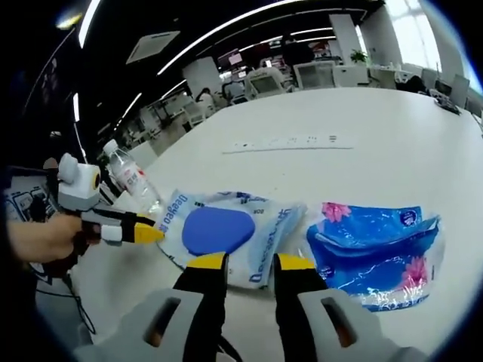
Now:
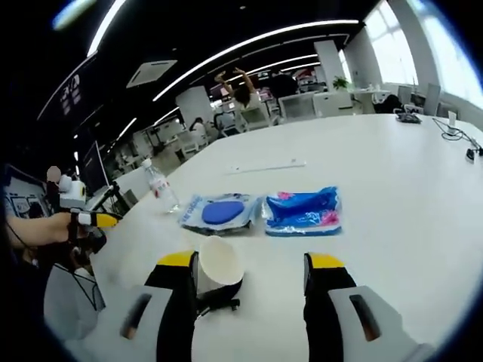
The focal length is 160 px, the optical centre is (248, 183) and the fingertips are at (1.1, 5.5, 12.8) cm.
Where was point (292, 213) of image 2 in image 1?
[353, 264]
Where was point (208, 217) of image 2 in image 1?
[192, 240]
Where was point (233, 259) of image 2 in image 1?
out of view
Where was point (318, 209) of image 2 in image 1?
[397, 255]
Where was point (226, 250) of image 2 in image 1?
out of view
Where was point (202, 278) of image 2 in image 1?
out of view
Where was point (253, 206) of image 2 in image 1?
[274, 230]
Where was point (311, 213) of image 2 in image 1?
[387, 265]
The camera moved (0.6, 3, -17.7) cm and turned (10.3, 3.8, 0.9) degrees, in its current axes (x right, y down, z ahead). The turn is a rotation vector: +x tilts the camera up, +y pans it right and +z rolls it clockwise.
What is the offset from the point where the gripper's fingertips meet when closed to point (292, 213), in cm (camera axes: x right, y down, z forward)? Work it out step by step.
Same point in image 1: (353, 264)
Lens distortion: too large to triangulate
Estimated depth ~ 26.6 cm
Right of the camera ~ 7.6 cm
Down from the camera ~ 5.2 cm
Offset = (right, down, depth) - fingertips = (7.6, 5.2, 26.6) - (1.1, 5.5, 12.8) = (6.5, -0.3, 13.8) cm
Between the fingers? no
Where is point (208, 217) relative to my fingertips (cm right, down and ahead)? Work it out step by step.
Same point in image 1: (192, 240)
Lens distortion: small
Without the rotation = (192, 240) rotated by (-10.3, -3.8, -0.9) degrees = (175, 278)
Shift in y = 278 - 217 = 61 px
Pixels from centre = 278 - 183 = 95 px
Depth = (focal length * move down - pixels from centre * move ahead) / shift = (160 * 3 - 95 * (-17.7)) / 61 = (480 - (-1681.5)) / 61 = 2161.5 / 61 = 35.4 cm
Right of the camera ~ -9.2 cm
Down from the camera ~ 7.8 cm
Offset = (right, down, depth) - fingertips = (-9.2, 7.8, 35.4) - (1.1, 5.5, 12.8) = (-10.3, 2.3, 22.6) cm
Between the fingers? no
